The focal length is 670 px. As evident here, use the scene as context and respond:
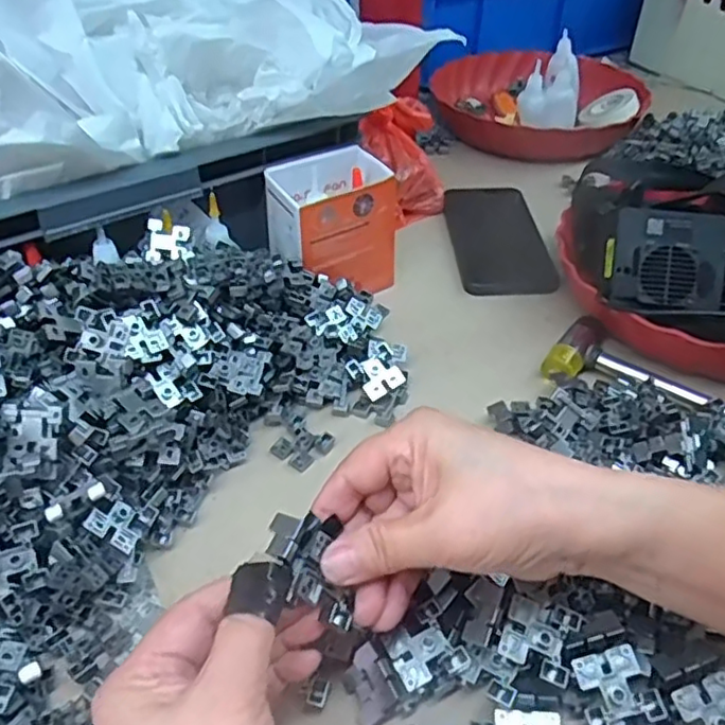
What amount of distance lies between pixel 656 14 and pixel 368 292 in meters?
0.70

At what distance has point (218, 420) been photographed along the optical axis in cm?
41.3

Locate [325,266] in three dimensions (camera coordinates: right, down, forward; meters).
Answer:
(-0.028, -0.073, 0.508)

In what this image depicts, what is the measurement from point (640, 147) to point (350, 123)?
1.302 ft

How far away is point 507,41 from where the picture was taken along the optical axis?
3.105 ft

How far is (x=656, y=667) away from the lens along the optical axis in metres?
0.30

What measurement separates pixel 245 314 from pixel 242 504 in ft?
0.41

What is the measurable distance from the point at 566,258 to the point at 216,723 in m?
0.41

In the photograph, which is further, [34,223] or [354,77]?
[354,77]

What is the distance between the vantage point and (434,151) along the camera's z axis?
0.76 metres

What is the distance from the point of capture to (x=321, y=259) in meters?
0.50

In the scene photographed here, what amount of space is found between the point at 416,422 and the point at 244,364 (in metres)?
0.19

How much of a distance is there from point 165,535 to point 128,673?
0.497 feet

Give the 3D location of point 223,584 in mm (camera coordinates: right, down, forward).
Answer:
(-53, 85, 257)

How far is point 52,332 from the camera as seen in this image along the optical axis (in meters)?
0.38

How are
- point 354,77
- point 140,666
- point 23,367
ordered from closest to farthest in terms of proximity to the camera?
1. point 140,666
2. point 23,367
3. point 354,77

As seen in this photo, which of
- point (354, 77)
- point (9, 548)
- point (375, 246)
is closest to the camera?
point (9, 548)

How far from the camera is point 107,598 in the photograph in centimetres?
34.5

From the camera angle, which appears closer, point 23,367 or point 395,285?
point 23,367

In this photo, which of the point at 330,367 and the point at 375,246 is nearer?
the point at 330,367

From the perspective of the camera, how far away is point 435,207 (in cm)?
64.8

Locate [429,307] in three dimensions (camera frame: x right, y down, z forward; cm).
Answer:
(5.4, -4.4, 54.2)

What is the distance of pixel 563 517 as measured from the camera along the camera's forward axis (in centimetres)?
25.1
